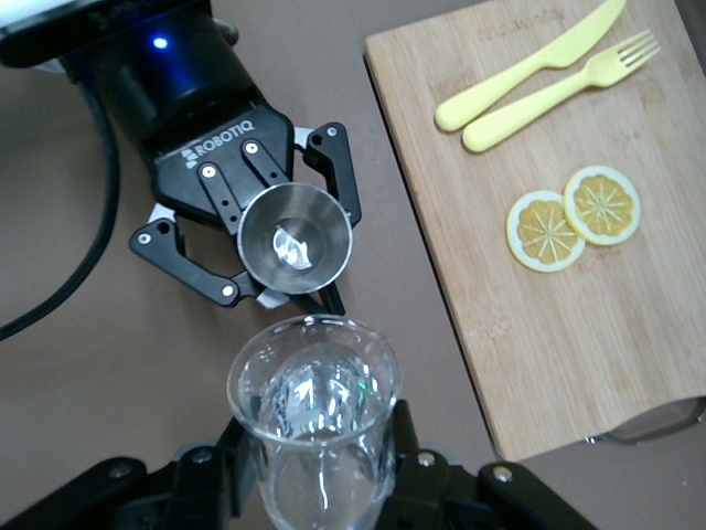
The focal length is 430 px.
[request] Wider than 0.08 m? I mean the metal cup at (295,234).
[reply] no
